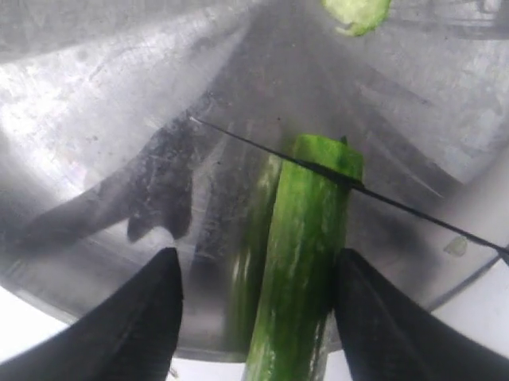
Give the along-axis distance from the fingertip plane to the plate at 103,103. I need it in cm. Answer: Something like 1.7 cm.
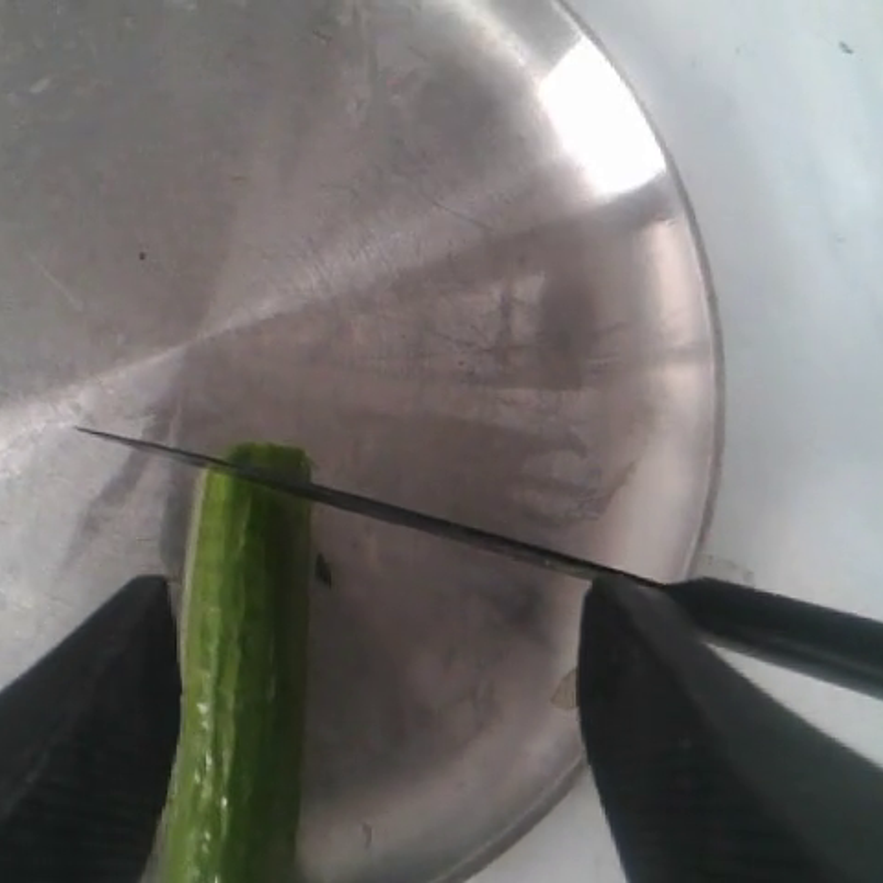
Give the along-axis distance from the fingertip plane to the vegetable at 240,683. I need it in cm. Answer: Something like 3.7 cm.
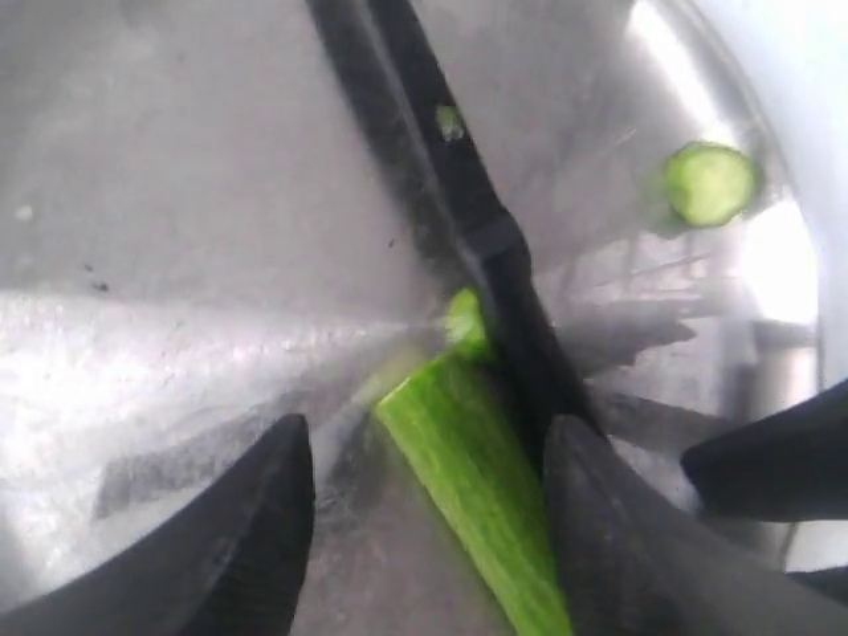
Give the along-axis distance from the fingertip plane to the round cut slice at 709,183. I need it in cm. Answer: Something like 10.9 cm.
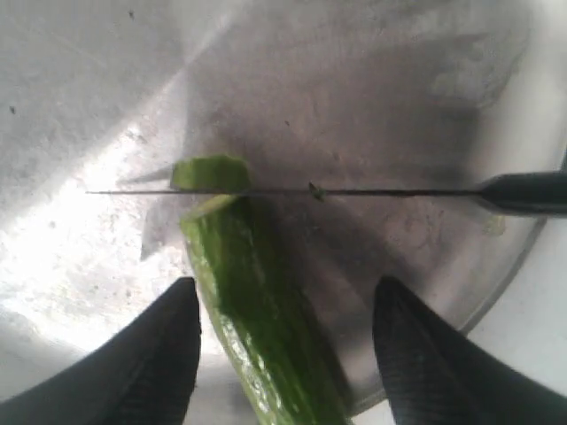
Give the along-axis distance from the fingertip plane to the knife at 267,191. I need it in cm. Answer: Something like 3.8 cm.
